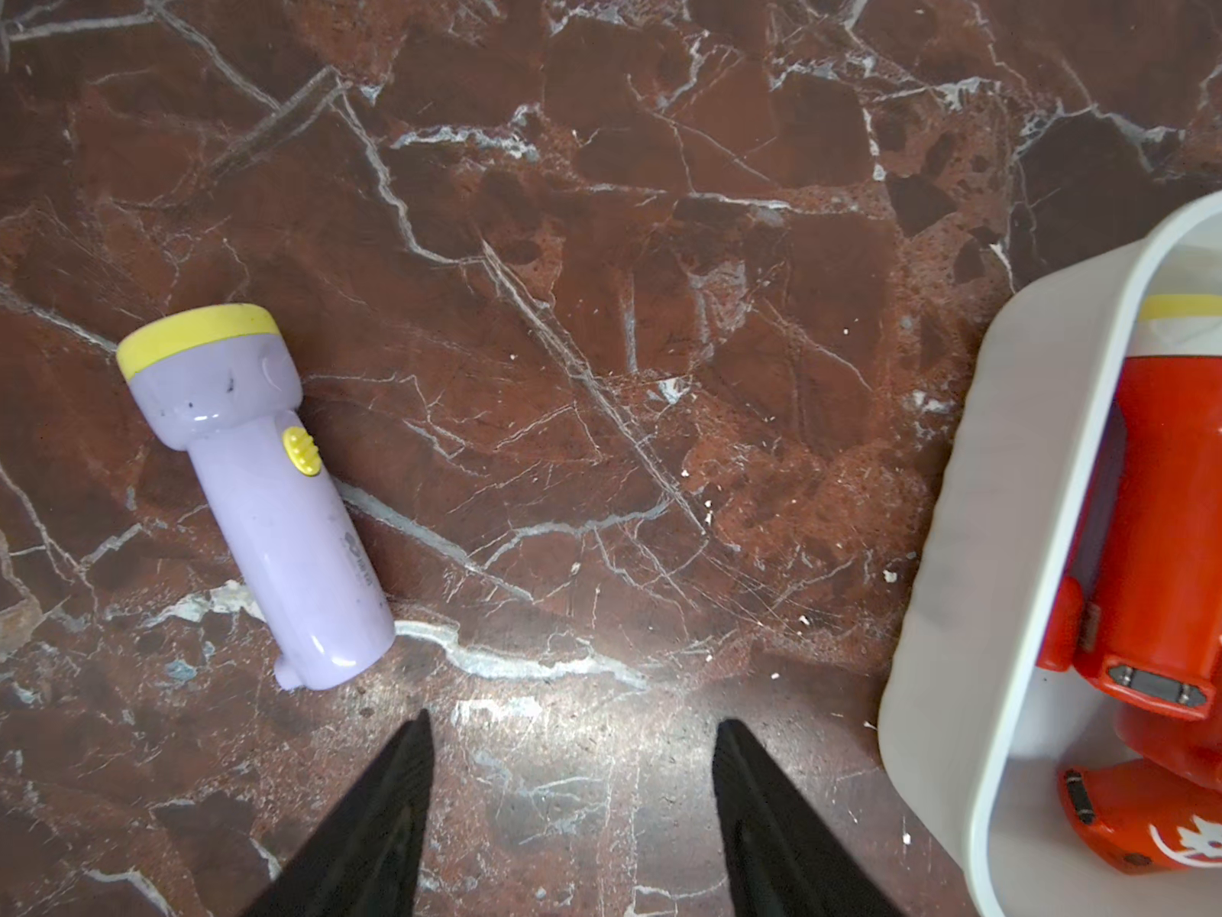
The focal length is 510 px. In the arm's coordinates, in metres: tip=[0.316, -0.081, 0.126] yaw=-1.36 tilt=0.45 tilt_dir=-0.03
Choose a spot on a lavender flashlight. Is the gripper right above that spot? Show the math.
Lavender flashlight: pixel (205, 364)
Where the gripper would land: (540, 578)
Offset right in the image ~ -0.103 m
Offset up in the image ~ 0.075 m
Image right, in the arm's axes = (cos(yaw), sin(yaw)) = (cos(-1.36), sin(-1.36)) = (0.209, -0.978)
Image up, in the arm's axes = (-sin(yaw), cos(yaw)) = (0.978, 0.209)
Move = offset right * image right + offset up * image up = -0.103 * (0.209, -0.978) + 0.075 * (0.978, 0.209) = (0.052, 0.116) m
Target = tip + move = (0.316, -0.081) + (0.052, 0.116) = (0.368, 0.035) m
Length of the move = sqrt(0.052**2 + 0.116**2) = 0.127 m
Lined up (within 0.02 m)? 0.127 >= 0.02, so no
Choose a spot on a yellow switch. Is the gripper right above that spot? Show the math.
Yellow switch: pixel (297, 441)
Where the gripper would land: (540, 578)
Offset right in the image ~ -0.084 m
Offset up in the image ~ 0.054 m
Image right, in the arm's axes = (cos(yaw), sin(yaw)) = (cos(-1.36), sin(-1.36)) = (0.209, -0.978)
Image up, in the arm's axes = (-sin(yaw), cos(yaw)) = (0.978, 0.209)
Move = offset right * image right + offset up * image up = -0.084 * (0.209, -0.978) + 0.054 * (0.978, 0.209) = (0.035, 0.093) m
Target = tip + move = (0.316, -0.081) + (0.035, 0.093) = (0.351, 0.012) m
Length of the move = sqrt(0.035**2 + 0.093**2) = 0.099 m
Lined up (within 0.02 m)? 0.099 >= 0.02, so no
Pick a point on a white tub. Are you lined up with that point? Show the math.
White tub: pixel (980, 717)
Where the gripper would land: (540, 578)
Offset right in the image ~ 0.139 m
Offset up in the image ~ -0.032 m
Image right, in the arm's axes = (cos(yaw), sin(yaw)) = (cos(-1.36), sin(-1.36)) = (0.209, -0.978)
Image up, in the arm's axes = (-sin(yaw), cos(yaw)) = (0.978, 0.209)
Move = offset right * image right + offset up * image up = 0.139 * (0.209, -0.978) + (-0.032) * (0.978, 0.209) = (-0.002, -0.143) m
Target = tip + move = (0.316, -0.081) + (-0.002, -0.143) = (0.314, -0.224) m
Length of the move = sqrt((-0.002)**2 + (-0.143)**2) = 0.143 m
Lined up (within 0.02 m)? 0.143 >= 0.02, so no
